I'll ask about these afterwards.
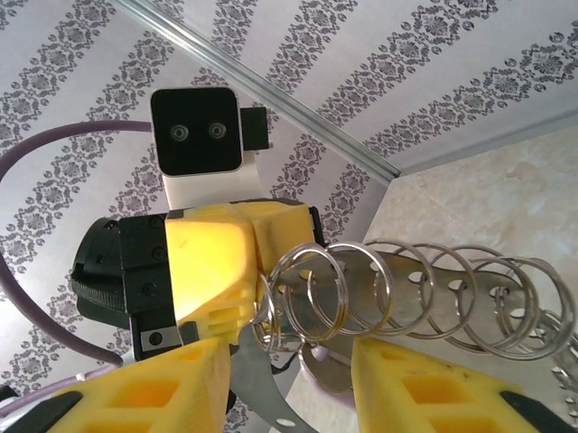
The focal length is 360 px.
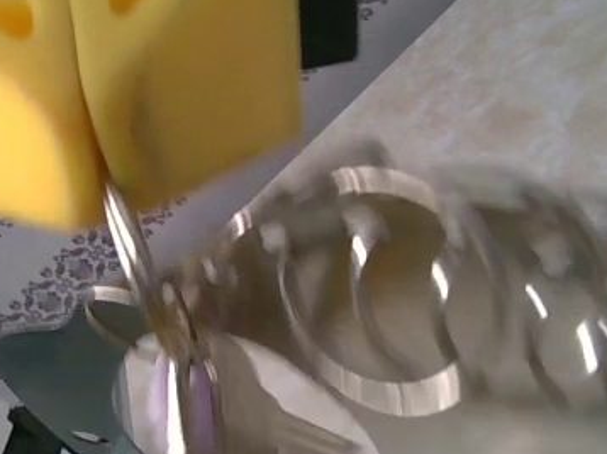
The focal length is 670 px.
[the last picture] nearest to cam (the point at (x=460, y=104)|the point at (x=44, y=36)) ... the point at (x=44, y=36)
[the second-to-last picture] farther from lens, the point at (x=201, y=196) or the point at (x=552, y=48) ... the point at (x=552, y=48)
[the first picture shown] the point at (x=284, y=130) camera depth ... 83 centimeters
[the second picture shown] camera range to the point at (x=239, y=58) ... 7 centimeters
